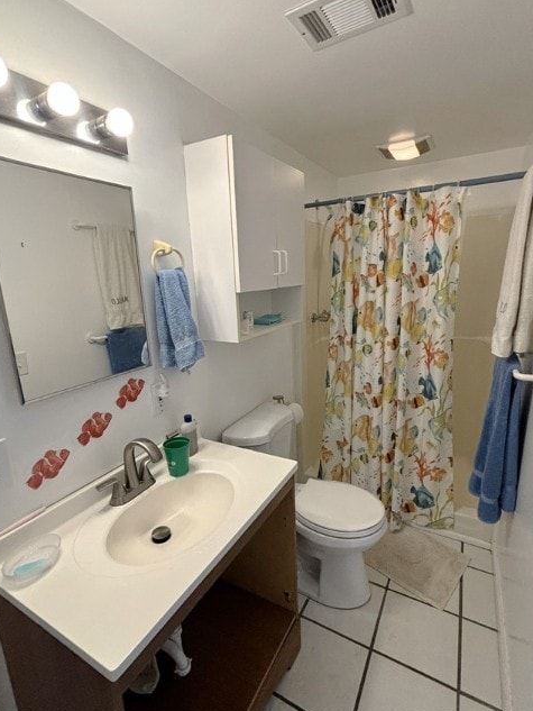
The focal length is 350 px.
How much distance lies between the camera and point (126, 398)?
1.18 m

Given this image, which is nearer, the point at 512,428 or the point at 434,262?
the point at 512,428

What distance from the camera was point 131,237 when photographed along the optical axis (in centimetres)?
114

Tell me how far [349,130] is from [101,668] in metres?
2.12

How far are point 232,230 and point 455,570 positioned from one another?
1.99 metres

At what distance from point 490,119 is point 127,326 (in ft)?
6.24

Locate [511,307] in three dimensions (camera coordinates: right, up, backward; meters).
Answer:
(0.90, 0.18, -1.26)

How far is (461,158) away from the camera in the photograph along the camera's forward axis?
7.07 ft

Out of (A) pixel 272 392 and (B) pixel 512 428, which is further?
(A) pixel 272 392

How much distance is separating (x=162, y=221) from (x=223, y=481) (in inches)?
37.1

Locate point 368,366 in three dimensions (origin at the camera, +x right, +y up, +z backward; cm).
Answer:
(60, -7, -203)

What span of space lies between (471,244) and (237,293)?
171cm

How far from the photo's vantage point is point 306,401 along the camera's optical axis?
2.44 meters

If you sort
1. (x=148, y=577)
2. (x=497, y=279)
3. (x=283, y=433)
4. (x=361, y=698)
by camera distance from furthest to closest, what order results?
1. (x=497, y=279)
2. (x=283, y=433)
3. (x=361, y=698)
4. (x=148, y=577)

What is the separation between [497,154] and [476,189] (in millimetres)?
212

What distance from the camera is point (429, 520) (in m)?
2.07

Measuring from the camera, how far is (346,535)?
148 cm

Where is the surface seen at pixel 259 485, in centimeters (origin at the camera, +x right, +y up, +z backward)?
(-2, -43, -113)

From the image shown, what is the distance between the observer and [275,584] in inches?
53.8

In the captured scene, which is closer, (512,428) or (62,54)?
(62,54)

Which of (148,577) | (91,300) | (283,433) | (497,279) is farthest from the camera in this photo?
(497,279)

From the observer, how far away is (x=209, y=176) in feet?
4.18

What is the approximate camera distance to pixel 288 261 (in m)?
1.64
